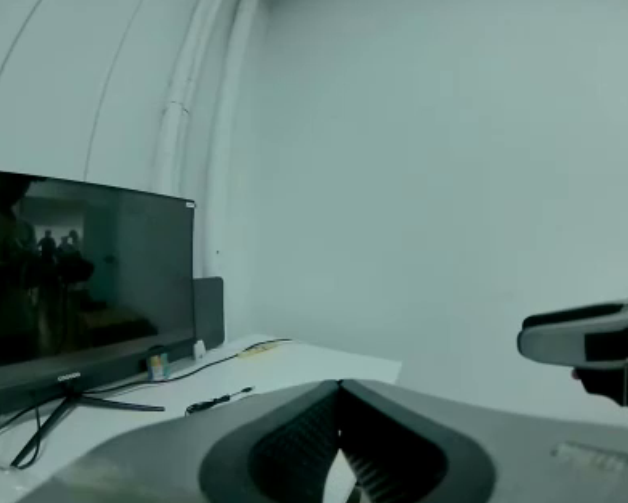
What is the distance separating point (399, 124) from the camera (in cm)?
75.3

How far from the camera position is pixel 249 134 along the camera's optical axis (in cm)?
101.6

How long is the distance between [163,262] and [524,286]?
97.6 cm

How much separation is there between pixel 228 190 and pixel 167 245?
46.6 cm

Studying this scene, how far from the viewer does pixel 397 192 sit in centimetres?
75.7

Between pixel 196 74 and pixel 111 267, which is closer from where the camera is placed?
pixel 111 267

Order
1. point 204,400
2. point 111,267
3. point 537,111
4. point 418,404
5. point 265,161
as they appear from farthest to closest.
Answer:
point 265,161 > point 537,111 > point 204,400 > point 111,267 > point 418,404

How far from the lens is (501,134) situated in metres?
0.604

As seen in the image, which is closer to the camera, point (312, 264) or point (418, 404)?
point (418, 404)

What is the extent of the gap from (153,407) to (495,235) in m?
0.991

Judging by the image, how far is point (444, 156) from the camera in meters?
0.690

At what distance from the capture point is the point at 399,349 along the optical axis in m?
0.743

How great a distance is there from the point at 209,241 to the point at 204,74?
664 mm

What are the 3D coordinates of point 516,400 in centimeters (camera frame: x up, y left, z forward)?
(-49.1, -65.3, 56.0)

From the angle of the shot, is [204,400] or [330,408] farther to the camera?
[204,400]

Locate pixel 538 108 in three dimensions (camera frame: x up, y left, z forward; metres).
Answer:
(0.477, -0.725, 0.538)

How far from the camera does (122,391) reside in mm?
447

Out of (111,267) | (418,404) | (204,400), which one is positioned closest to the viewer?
(418,404)

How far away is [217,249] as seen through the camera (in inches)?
31.97

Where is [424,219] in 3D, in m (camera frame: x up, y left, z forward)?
(0.103, -0.350, 0.719)

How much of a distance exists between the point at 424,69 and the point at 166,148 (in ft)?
2.964

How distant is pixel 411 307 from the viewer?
2.395 feet

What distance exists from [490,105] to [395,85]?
0.338 m
